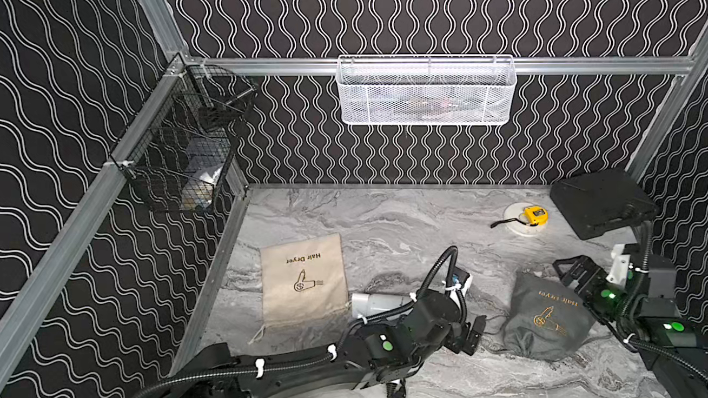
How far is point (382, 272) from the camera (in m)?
1.040
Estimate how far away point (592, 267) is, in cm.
72.1
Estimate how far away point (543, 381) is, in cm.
86.9
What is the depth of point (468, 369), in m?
0.884
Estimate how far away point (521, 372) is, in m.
0.877
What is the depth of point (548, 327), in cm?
86.9
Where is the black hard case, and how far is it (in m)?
(588, 203), 1.132 m
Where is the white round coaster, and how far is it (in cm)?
(515, 210), 116.8 cm
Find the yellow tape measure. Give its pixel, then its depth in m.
(537, 215), 1.126 m
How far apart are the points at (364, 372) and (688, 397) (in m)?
0.410
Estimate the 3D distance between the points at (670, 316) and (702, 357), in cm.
8.9
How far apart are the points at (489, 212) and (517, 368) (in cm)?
45.6
